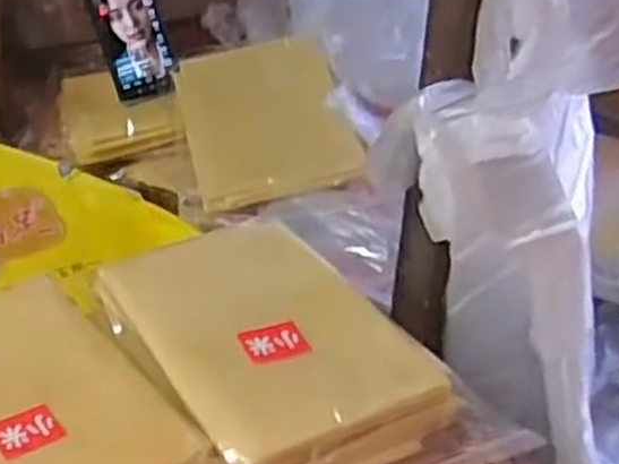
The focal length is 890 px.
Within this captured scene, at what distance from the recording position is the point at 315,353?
57.6cm

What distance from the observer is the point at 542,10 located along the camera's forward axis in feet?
1.328

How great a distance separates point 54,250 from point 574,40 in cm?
52.8

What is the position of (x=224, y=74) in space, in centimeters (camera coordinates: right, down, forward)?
(-9.2, -16.9, 94.5)

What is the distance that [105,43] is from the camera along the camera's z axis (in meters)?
0.947

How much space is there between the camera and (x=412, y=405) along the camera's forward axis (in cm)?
55.0

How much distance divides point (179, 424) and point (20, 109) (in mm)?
630

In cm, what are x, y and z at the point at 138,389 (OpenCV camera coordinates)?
(-10.6, 9.8, 54.5)

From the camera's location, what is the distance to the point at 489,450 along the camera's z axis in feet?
1.855

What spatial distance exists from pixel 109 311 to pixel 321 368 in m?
0.151

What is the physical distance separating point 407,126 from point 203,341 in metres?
0.186

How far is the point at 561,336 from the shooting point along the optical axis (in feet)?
1.792

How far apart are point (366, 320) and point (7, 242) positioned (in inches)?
14.47

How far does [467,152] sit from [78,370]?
0.271 metres

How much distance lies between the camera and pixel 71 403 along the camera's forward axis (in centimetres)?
53.4

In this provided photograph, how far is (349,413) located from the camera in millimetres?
530

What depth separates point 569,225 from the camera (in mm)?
512

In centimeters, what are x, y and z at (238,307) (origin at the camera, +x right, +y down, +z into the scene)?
(-5.0, 5.1, 60.3)
